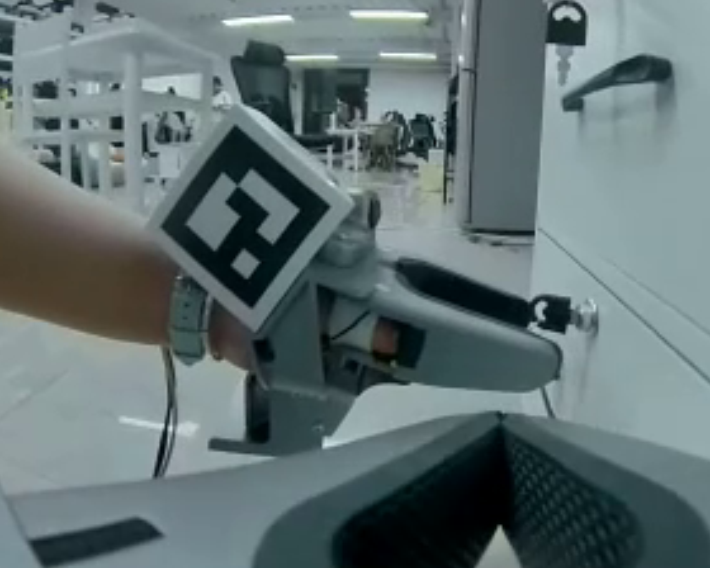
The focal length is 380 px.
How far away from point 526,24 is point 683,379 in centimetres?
163.8

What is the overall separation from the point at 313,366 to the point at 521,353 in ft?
0.317

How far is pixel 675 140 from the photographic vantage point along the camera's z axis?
0.302 ft

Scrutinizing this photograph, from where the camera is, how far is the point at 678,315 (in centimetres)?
9.7

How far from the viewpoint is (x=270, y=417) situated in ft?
0.652

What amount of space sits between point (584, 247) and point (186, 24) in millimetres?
7069

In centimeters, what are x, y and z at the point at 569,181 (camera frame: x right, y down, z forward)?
(13.6, -6.7, 21.5)

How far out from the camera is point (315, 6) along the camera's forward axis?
442.1cm

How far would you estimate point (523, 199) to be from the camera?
57.40 inches

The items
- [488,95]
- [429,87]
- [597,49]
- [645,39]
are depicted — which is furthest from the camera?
[429,87]

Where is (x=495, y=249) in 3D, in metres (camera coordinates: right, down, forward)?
(0.504, -0.121, 1.337)

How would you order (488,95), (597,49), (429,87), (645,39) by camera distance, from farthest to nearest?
(429,87)
(488,95)
(597,49)
(645,39)

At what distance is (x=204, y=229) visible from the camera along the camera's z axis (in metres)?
0.157

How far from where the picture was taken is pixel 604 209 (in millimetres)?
159

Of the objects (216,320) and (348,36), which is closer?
(216,320)

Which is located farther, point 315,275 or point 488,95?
point 488,95

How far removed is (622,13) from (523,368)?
0.184m

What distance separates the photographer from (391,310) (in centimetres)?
17.0

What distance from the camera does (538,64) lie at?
125.3cm

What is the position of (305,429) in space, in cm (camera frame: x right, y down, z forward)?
(-2.7, 7.2, 19.9)

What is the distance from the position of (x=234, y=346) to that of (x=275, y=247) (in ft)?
0.224

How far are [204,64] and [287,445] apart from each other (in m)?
2.042

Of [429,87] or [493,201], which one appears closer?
[493,201]
